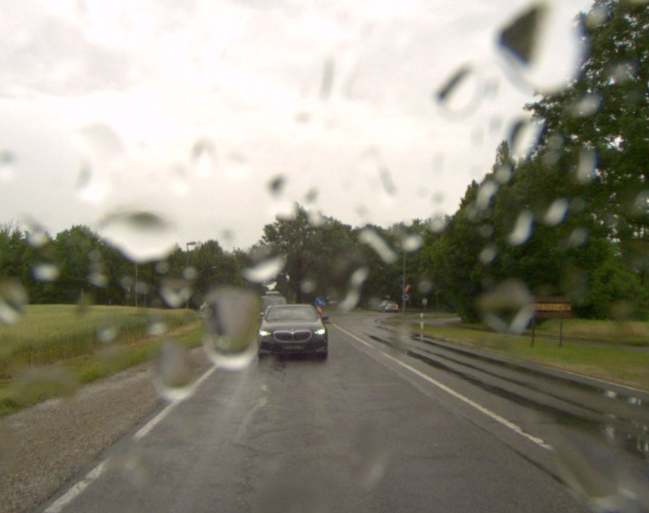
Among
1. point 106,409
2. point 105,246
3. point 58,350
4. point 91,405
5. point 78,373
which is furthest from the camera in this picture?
point 105,246

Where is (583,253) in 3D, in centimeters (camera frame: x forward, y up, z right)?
(3013, 2, 1385)

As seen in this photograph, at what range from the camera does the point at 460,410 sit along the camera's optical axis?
791 cm

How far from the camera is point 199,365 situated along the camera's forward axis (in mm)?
13948

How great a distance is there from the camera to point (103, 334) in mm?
18369

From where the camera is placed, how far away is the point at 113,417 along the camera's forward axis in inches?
302

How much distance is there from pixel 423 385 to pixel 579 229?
19188 millimetres

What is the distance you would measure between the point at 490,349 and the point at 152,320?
58.3 ft

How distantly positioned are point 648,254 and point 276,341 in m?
72.3

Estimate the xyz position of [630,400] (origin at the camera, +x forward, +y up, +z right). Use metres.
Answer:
(9.41, -2.52, 5.24)

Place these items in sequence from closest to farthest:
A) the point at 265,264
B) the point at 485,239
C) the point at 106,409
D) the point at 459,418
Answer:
1. the point at 459,418
2. the point at 106,409
3. the point at 485,239
4. the point at 265,264

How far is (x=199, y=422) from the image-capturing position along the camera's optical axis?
277 inches

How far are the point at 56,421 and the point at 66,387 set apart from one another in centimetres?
259

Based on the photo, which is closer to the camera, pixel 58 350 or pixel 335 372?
pixel 335 372

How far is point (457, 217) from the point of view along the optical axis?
36.6m

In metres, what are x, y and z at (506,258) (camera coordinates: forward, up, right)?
(30.52, -0.23, 9.96)

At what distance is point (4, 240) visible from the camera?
72.3 m

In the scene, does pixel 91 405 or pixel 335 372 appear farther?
pixel 335 372

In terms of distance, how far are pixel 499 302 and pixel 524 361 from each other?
19008mm

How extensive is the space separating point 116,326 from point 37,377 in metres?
8.03

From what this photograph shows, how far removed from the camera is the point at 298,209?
59.9 m

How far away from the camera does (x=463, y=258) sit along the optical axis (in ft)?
111

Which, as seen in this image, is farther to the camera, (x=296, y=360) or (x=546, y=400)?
(x=296, y=360)
